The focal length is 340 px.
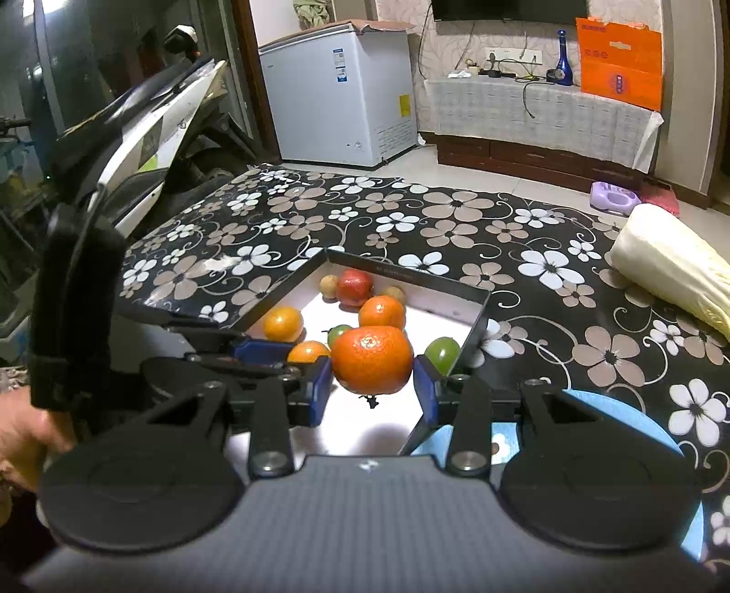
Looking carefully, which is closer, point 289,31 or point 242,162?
point 242,162

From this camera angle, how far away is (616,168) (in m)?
1.209

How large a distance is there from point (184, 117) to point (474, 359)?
3.896 ft

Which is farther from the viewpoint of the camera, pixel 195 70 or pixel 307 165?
pixel 307 165

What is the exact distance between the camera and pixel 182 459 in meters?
0.049

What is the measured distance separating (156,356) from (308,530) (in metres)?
0.136

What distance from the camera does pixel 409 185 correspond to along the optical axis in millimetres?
538

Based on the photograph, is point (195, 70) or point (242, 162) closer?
point (195, 70)

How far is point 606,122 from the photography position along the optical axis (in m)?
1.122

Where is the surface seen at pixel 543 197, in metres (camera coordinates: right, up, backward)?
(0.801, 0.386, -1.399)

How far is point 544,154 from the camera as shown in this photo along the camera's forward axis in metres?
1.419

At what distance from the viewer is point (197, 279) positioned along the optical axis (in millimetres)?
404

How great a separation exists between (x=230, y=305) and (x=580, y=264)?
0.393 meters

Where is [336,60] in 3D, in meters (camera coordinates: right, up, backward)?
(-0.185, 1.173, -1.526)

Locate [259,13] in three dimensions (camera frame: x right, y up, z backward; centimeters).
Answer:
(-73.9, 177.9, -163.5)

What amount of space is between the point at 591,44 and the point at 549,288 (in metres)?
1.445

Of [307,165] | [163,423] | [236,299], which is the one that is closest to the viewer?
[163,423]

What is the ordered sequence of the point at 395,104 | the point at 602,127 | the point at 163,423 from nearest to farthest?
the point at 163,423 < the point at 602,127 < the point at 395,104

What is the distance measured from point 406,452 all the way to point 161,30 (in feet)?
9.355

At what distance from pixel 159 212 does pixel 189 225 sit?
614 millimetres

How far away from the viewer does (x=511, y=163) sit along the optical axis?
61.71 inches

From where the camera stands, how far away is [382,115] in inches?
69.83

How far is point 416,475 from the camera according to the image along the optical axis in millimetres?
54
